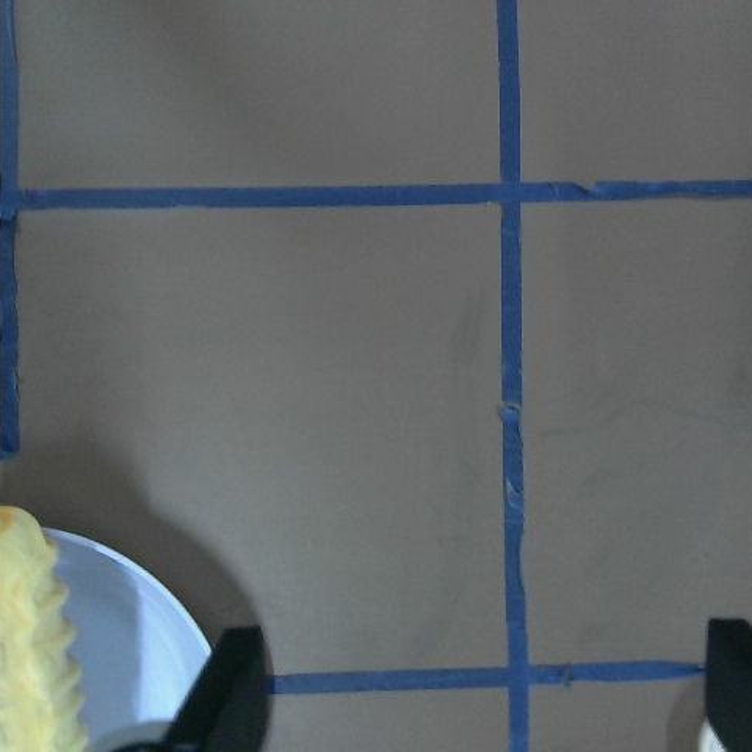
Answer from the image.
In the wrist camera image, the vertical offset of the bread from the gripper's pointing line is 7.8 cm down.
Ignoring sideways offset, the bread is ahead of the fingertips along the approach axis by 12.7 cm.
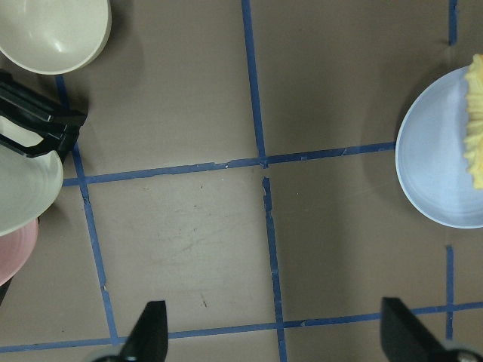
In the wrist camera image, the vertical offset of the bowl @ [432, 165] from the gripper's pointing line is 4.6 cm up.
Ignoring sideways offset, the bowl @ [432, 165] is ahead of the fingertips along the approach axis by 29.8 cm.
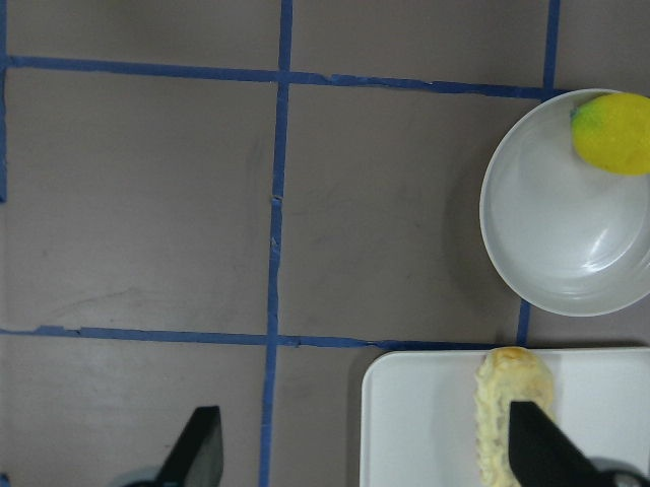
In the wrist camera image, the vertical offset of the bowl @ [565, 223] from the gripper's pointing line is 4.5 cm up.
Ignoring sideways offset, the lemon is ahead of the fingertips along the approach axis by 23.2 cm.
